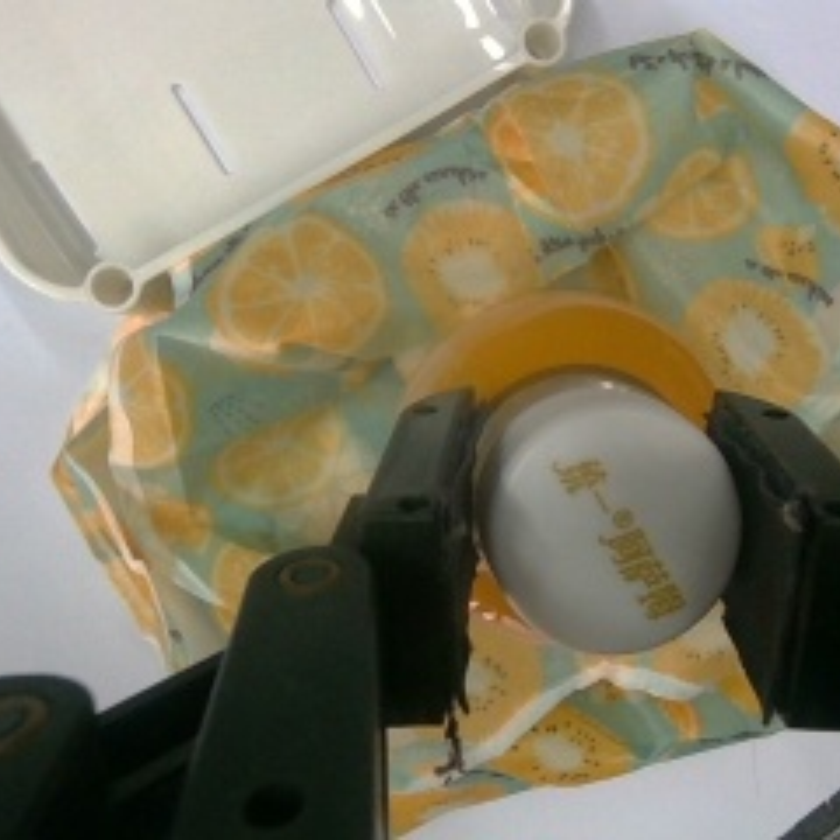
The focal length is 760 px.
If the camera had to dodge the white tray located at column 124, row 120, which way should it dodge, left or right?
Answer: right
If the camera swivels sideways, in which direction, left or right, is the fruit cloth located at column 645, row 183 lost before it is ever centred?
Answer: left
